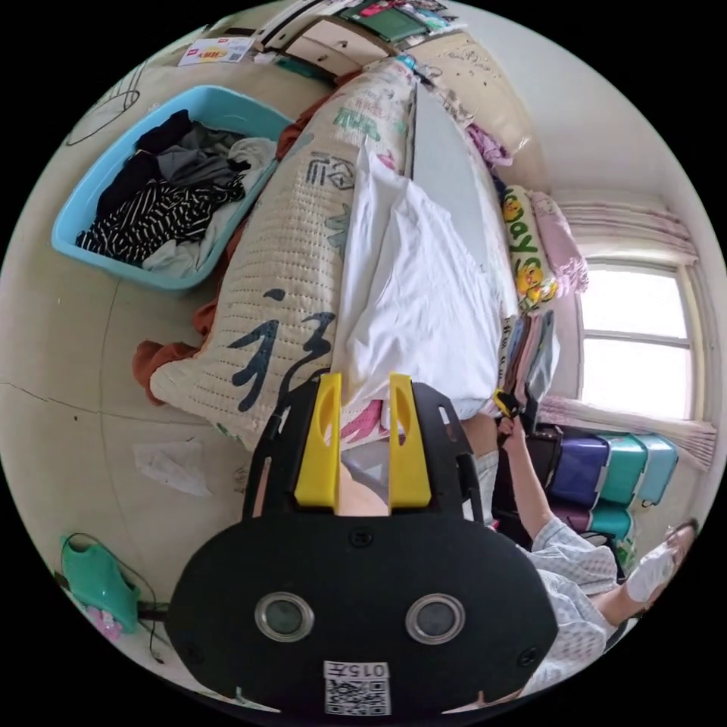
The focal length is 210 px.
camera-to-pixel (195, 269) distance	0.31 m
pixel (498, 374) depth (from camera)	0.76 m
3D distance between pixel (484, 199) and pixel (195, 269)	1.21 m
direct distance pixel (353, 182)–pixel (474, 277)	0.36 m
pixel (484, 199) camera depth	0.75 m
